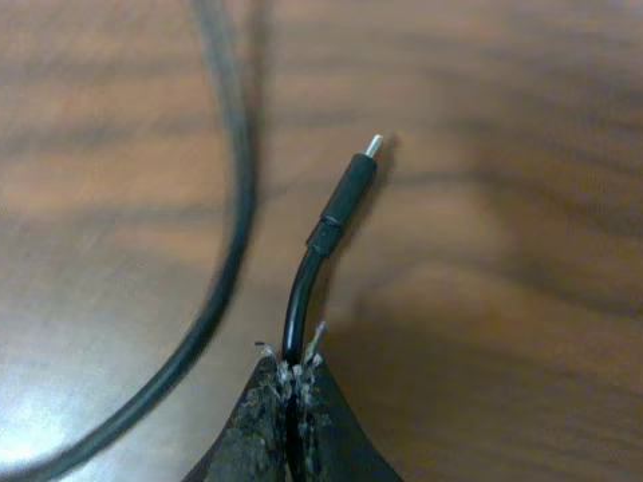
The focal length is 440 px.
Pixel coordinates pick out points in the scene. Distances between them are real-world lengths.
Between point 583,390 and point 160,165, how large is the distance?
0.12m

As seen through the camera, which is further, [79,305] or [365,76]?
[365,76]

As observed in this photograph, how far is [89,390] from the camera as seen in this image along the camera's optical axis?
102 mm

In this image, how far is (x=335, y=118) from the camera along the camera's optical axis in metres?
0.12

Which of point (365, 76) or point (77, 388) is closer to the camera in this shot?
point (77, 388)

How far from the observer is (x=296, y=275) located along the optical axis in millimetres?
109

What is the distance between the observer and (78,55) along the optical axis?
0.399 ft

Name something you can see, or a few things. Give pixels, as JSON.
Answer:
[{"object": "black cable", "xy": [307, 288]}]

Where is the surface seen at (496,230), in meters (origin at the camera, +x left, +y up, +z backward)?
(-0.046, 0.003, -0.121)

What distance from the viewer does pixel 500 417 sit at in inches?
4.33

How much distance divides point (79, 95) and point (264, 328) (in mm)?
85

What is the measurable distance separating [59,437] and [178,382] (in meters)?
0.03

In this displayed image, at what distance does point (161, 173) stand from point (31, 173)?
0.119 ft

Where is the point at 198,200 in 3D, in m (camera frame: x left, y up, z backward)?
(0.033, 0.011, -0.115)

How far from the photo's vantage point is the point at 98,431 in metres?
0.10

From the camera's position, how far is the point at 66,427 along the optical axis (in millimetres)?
99

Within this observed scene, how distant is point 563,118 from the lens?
0.13 metres
